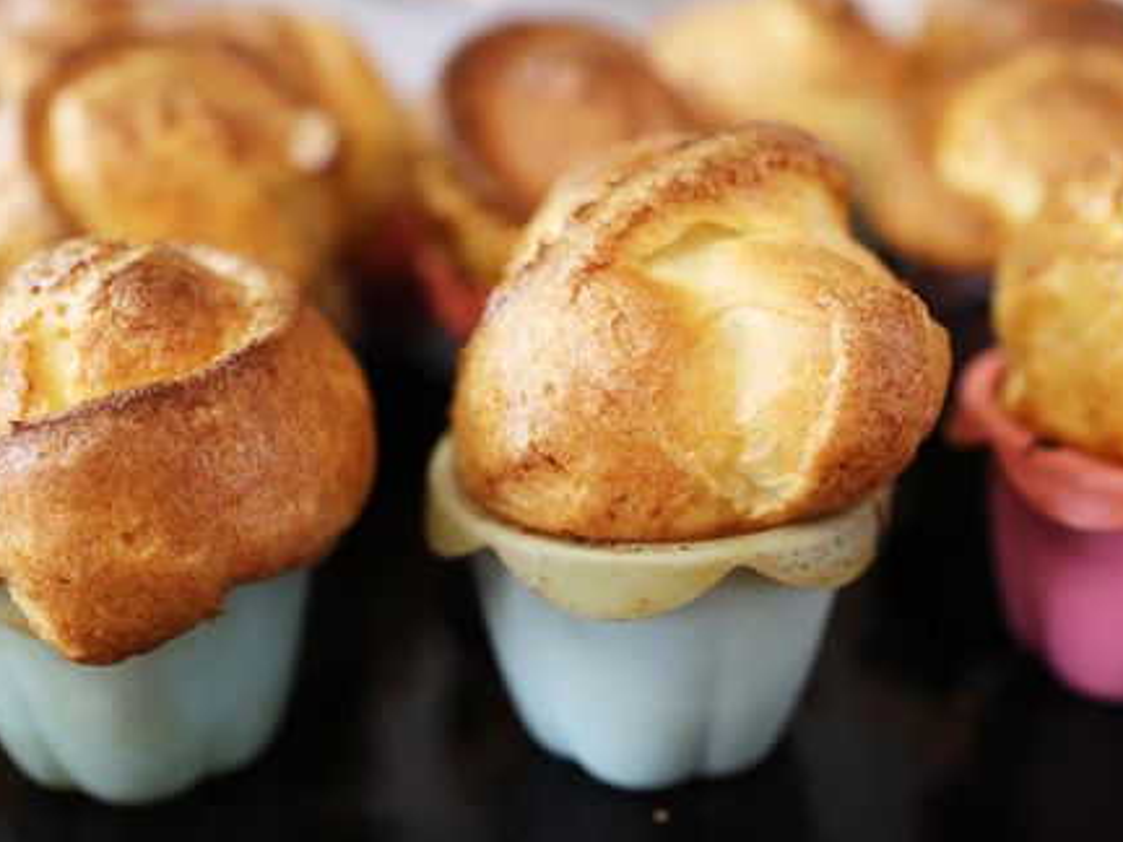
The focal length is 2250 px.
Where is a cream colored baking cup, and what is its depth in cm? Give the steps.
Pixel: (651, 565)
Endpoints: (427, 539), (869, 565)
Size in the image = √((869 - 427)² + (565 - 539)²) = 443 px
Physical size ≈ 6.9 cm
Distance = focal length · physical size / size in the image = 2250 · 6.9 / 443 = 35.0 cm
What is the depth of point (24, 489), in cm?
33.3
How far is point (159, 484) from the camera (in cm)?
33.7
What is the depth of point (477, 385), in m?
0.363
